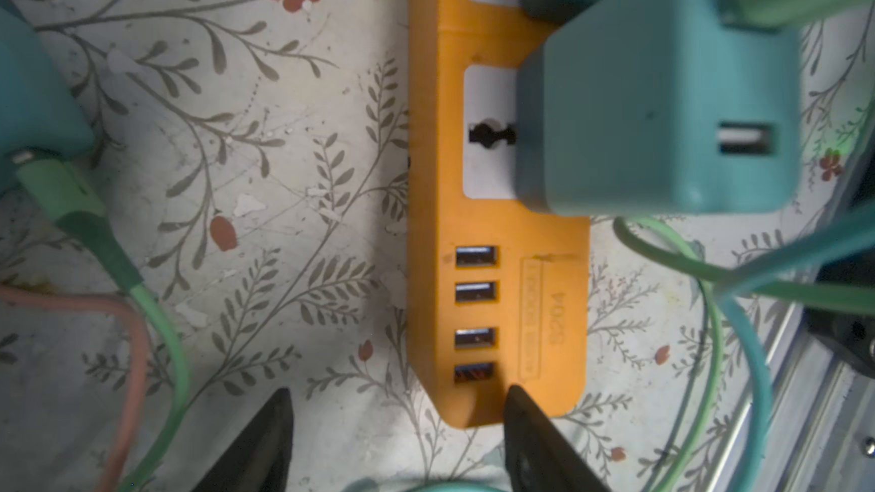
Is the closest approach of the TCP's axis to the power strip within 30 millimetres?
No.
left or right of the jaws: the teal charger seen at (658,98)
Right.
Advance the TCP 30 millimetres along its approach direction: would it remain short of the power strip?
No.
